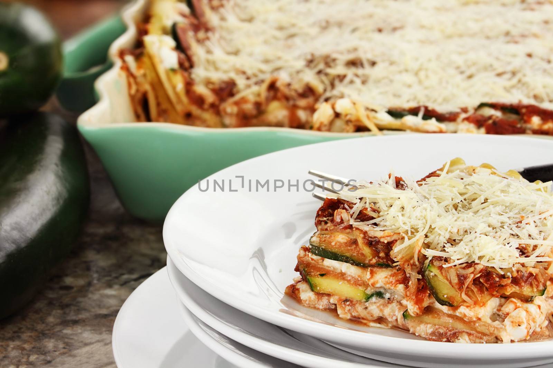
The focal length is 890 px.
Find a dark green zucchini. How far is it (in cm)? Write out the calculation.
Position in the image: (344, 249)
Edge pixels: (310, 238), (391, 266)
Apparent size = √((391 - 310)² + (266 - 238)²) = 86 px
True size ≈ 3.5 cm
Distance from the camera = focal length · true size / apparent size = 890 · 3.5 / 86 = 36.2 cm
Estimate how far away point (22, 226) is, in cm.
46.2
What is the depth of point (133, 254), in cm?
52.8
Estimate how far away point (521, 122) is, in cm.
53.8
